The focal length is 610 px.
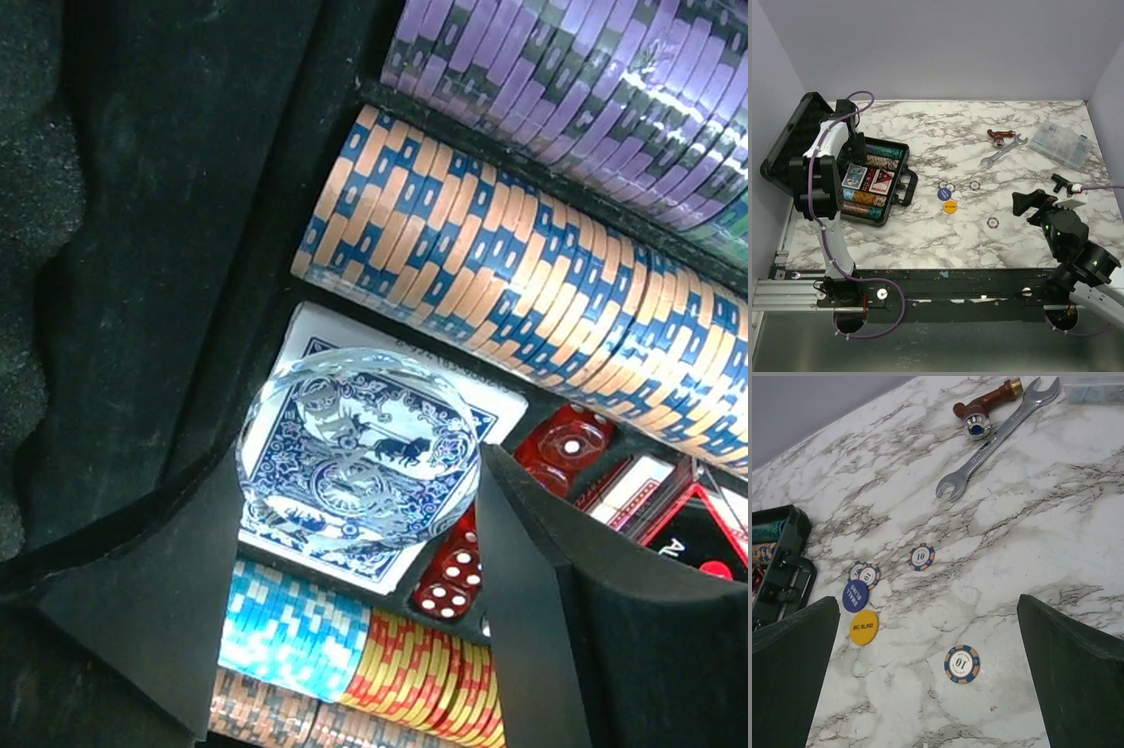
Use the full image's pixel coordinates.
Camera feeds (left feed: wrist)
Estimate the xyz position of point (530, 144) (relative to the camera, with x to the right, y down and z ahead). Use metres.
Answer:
(0.029, -0.043, 0.113)

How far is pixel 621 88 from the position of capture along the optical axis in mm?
101

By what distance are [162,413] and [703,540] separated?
0.150m

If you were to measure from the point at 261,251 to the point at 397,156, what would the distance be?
34mm

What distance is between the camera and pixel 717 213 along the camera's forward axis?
0.113 meters

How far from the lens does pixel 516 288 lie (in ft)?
0.403

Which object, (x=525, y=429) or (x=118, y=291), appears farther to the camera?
(x=525, y=429)

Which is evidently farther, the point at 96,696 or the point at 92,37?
the point at 92,37

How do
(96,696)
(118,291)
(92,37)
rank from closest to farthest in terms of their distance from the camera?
(96,696) → (92,37) → (118,291)

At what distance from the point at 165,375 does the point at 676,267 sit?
115 millimetres

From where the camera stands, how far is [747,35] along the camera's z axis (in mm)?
99

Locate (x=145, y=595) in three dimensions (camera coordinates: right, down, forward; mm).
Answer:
(-31, 30, 83)

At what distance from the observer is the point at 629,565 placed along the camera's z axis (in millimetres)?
75

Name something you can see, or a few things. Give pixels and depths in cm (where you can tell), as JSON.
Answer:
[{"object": "blue card deck", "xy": [336, 524], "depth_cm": 18.3}, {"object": "clear round disc", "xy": [359, 453]}]

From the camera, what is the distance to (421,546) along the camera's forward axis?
0.194 meters

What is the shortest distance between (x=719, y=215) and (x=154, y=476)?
0.459 feet

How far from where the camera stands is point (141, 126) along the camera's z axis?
0.339 ft

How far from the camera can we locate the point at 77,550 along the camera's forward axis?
0.272 ft
